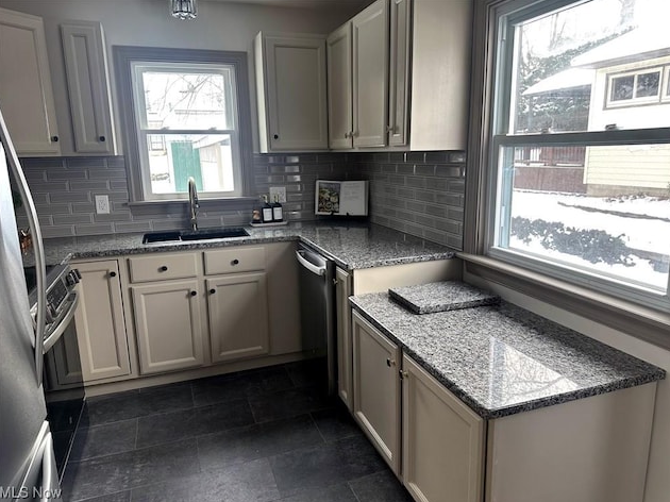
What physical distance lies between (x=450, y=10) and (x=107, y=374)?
276cm

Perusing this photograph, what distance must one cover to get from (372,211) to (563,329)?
1898 millimetres

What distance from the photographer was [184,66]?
123 inches

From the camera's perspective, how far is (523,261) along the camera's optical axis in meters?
2.04

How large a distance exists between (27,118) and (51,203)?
1.94 feet

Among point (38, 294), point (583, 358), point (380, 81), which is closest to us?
point (38, 294)

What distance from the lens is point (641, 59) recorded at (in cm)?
148

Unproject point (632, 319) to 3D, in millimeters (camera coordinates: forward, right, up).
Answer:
(1511, 985, -227)

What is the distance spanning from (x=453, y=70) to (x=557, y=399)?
1586 millimetres

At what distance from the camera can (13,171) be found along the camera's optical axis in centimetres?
114

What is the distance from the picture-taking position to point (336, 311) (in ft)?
8.16

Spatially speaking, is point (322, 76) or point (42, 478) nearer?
point (42, 478)

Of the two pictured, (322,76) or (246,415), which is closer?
(246,415)

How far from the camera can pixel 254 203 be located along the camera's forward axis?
3.44 metres

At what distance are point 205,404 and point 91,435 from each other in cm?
59

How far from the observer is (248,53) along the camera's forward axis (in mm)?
3218

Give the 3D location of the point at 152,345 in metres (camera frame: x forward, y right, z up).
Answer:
(2.83, -1.13, -0.58)

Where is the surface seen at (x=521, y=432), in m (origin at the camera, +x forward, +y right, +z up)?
(1.31, 0.54, -0.52)

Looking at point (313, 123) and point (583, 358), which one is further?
point (313, 123)

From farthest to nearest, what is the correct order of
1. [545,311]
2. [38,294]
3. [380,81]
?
[380,81] > [545,311] > [38,294]

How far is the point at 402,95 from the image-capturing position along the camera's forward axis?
2.25 m

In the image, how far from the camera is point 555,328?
5.86 ft

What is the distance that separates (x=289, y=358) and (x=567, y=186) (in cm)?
210
